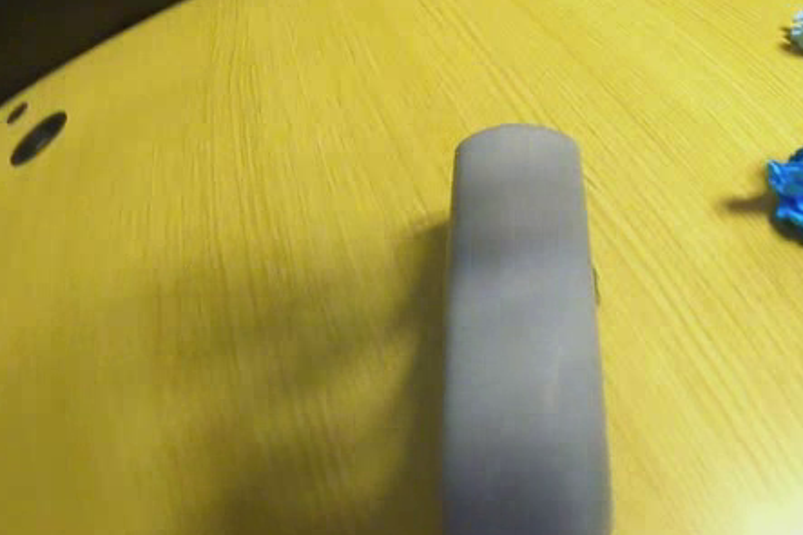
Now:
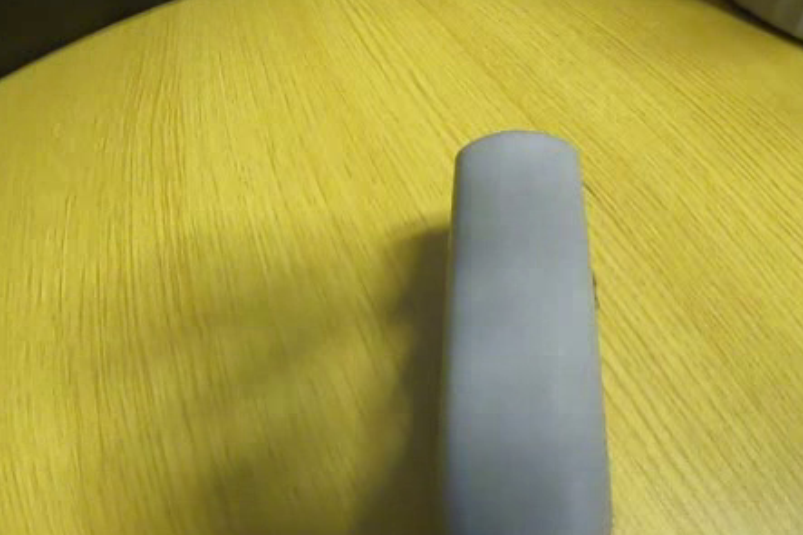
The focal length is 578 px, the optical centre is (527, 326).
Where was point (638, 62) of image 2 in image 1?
[678, 2]
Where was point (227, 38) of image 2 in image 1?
out of view
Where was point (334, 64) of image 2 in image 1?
[406, 12]
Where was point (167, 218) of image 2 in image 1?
[261, 135]
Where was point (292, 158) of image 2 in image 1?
[374, 83]
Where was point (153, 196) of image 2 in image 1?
[247, 120]
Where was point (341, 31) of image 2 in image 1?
out of view
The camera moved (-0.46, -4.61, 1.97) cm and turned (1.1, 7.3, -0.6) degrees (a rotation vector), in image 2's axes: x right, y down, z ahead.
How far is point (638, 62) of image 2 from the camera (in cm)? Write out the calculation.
Match in image 1: (678, 2)
Lens distortion: too large to triangulate
Estimated depth ~ 24.8 cm
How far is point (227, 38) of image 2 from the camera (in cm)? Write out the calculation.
Match in image 1: out of view, so can't triangulate
Estimated depth ~ 25.2 cm
